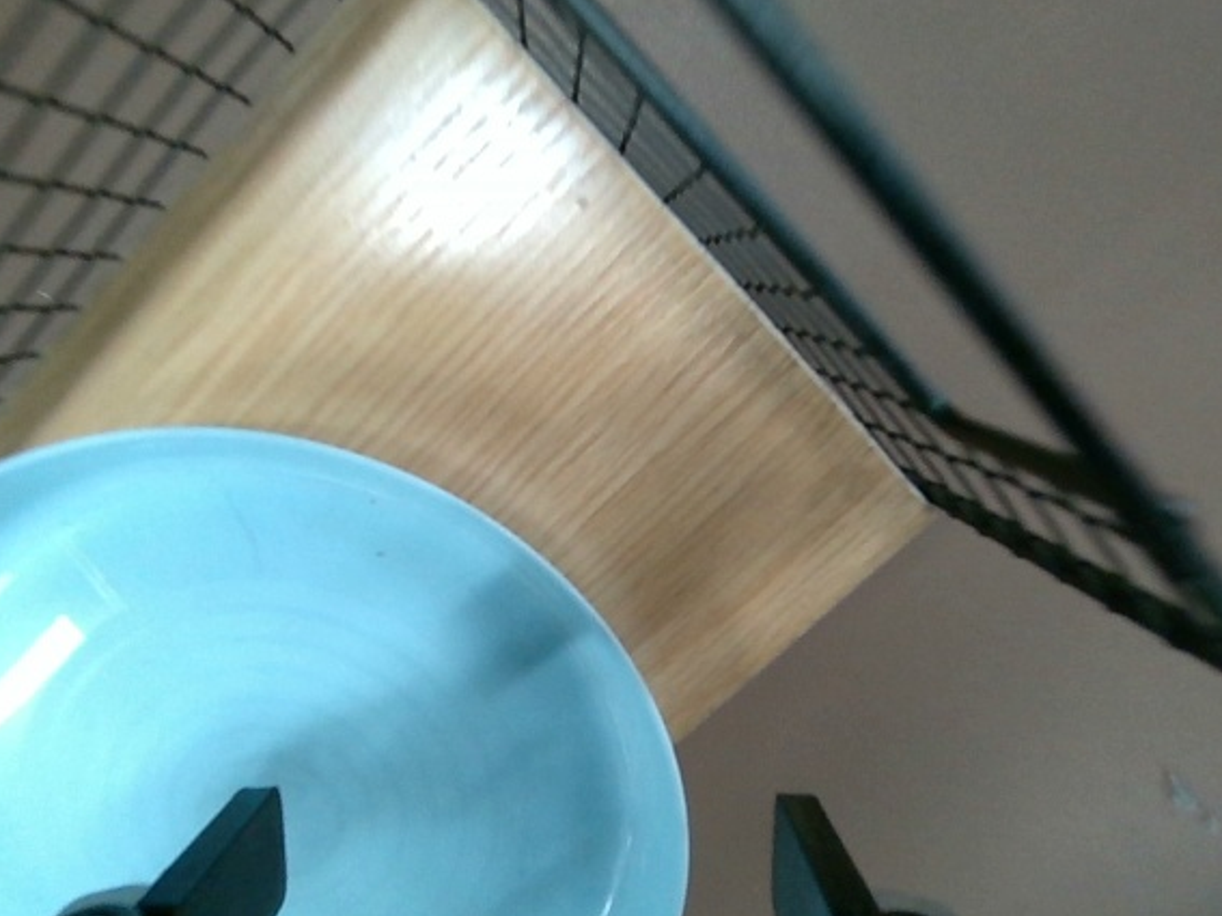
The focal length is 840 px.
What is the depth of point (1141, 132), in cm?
30.8
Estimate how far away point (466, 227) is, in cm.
16.0
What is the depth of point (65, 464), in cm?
15.2
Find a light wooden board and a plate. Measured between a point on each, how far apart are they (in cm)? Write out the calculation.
Light wooden board: at (421, 276), depth: about 16.2 cm
Plate: at (158, 621), depth: about 17.3 cm
Offset in the image plane: about 8.9 cm
Depth offset = 17.3 - 16.2 = 1.1 cm
Total distance = sqrt(offset in the image plane^2 + depth offset^2) = sqrt(8.9^2 + 1.1^2) = 9.0 cm
